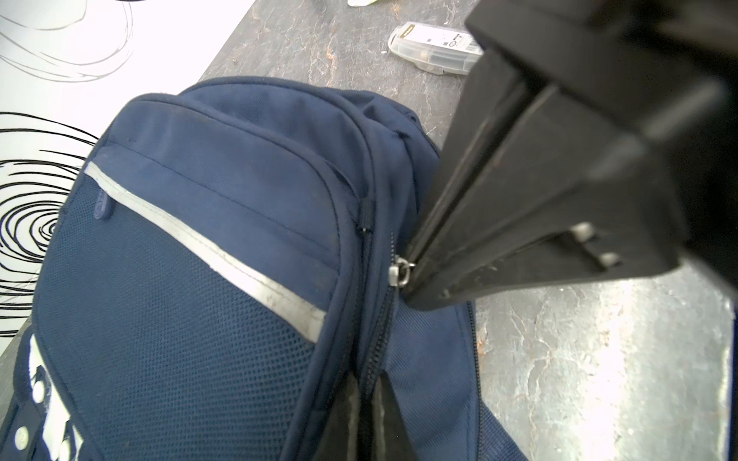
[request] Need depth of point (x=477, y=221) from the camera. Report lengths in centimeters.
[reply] 6.7 centimeters
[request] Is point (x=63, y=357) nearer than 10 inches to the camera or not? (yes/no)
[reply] yes
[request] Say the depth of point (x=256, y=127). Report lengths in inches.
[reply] 4.8 inches
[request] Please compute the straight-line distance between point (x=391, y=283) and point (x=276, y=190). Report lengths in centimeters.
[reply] 6.0 centimeters
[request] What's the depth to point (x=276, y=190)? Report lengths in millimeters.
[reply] 109 millimeters
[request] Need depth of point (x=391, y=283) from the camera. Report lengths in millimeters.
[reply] 92 millimeters
